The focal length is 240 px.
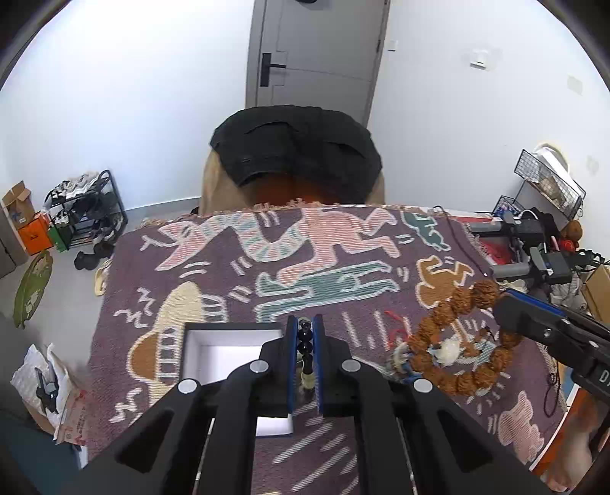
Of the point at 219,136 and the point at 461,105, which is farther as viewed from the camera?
the point at 461,105

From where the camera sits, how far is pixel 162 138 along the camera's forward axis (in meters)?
1.185

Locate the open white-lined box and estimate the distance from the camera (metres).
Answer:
(229, 352), 0.255 metres

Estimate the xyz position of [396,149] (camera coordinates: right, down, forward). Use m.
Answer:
(0.576, -0.701, 1.280)

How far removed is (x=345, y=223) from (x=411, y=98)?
3.844ft

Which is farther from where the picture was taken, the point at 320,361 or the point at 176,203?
the point at 176,203

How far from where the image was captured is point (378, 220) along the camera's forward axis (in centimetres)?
46.0

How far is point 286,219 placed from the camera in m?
0.421

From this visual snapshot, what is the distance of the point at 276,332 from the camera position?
9.31 inches

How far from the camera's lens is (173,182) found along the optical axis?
1.455 m

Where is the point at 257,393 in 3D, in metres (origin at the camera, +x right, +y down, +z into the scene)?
(-0.016, 0.045, 0.069)

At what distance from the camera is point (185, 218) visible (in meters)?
0.386

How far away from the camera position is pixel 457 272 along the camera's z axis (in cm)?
39.7

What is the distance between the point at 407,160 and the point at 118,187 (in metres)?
2.015

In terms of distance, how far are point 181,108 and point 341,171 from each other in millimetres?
1241

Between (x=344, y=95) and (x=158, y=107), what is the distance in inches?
49.26

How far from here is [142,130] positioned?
107.6 cm

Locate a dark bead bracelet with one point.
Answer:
[305, 339]

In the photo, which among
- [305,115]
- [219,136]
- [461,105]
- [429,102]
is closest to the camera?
[219,136]
